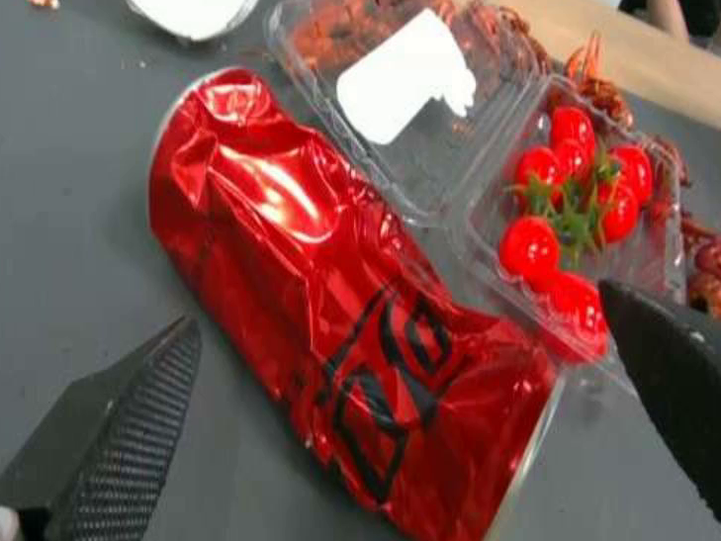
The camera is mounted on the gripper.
Q1. The red soda can at (347,307) is how far from the camera?
A1. 142 mm

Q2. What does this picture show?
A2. A crushed red can lies on a grey surface between two dark gripper fingers, next to an open clear plastic container with small red tomatoes in it.

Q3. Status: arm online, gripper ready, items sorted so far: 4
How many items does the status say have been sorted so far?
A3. 4 items

Q4. Quick one: depth of the tomato tray at (575,228)?
A4. 260 mm

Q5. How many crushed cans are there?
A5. There is one crushed can.

